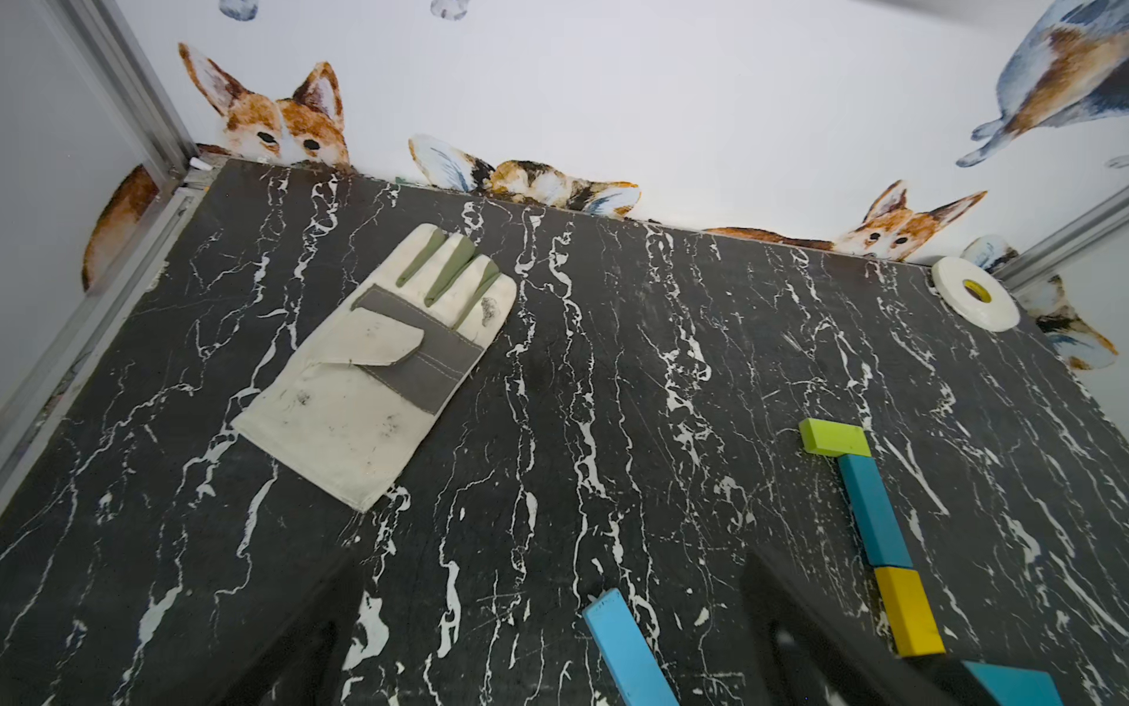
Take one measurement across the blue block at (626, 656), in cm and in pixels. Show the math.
True size ≈ 3.0 cm
Edge pixels: (608, 666), (647, 645)
Apparent size = √((647 − 608)² + (666 − 645)²) = 44 px
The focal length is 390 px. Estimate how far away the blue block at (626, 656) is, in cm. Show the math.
Depth = focal length × true size ÷ apparent size = 390 × 3.0 ÷ 44 = 26.6 cm
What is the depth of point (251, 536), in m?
0.267
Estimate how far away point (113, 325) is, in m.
0.323
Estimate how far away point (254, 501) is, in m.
0.278
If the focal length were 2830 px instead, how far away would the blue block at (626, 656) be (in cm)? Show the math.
Depth = focal length × true size ÷ apparent size = 2830 × 3.0 ÷ 44 = 193.0 cm
